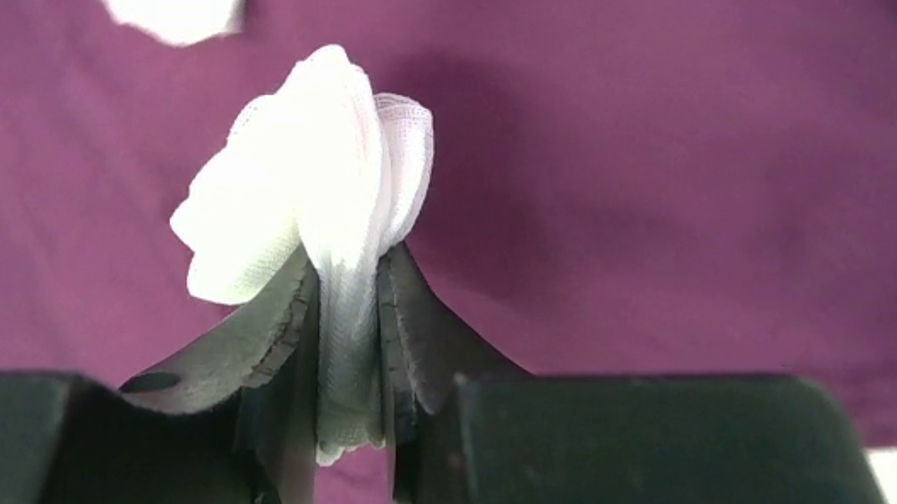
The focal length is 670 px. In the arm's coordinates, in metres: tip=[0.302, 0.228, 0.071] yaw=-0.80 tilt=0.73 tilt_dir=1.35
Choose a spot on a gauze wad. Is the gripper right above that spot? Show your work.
Gauze wad: pixel (315, 180)
Spot straight below the gripper: (426, 198)
Offset right in the picture ≈ 0.000 m
Offset up in the picture ≈ 0.022 m
Picture right, in the arm's axes = (cos(yaw), sin(yaw)) = (cos(-0.80), sin(-0.80)) = (0.697, -0.717)
Picture up, in the arm's axes = (-sin(yaw), cos(yaw)) = (0.717, 0.697)
Move = offset right × picture right + offset up × picture up = 0.000 × (0.697, -0.717) + 0.022 × (0.717, 0.697) = (0.016, 0.015) m
Goal = tip + move = (0.302, 0.228) + (0.016, 0.015) = (0.318, 0.243) m
Distance to move = √(0.016² + 0.015²) = 0.022 m
Lined up (within 0.02 m)? 0.022 ≥ 0.02, so no
